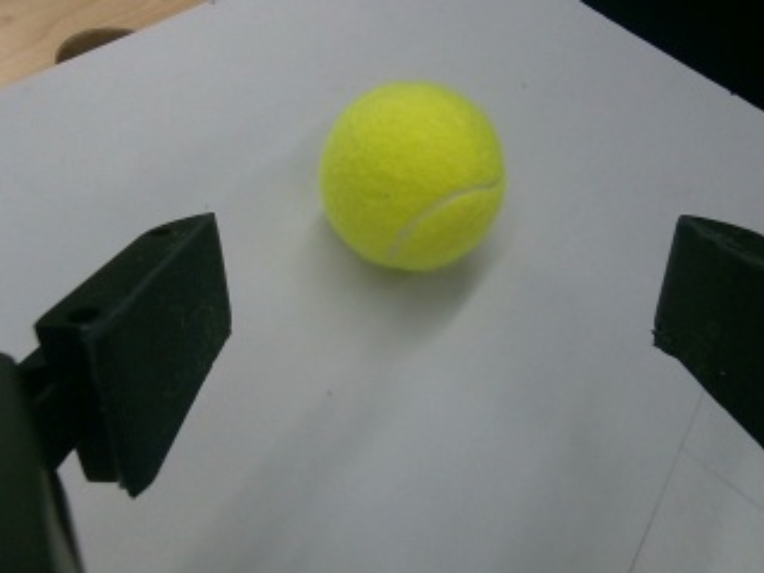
### Test: the ball at <414, 175> width greater than 10 centimetres?
no

### The ball at <414, 175> — depth?
15.9 centimetres

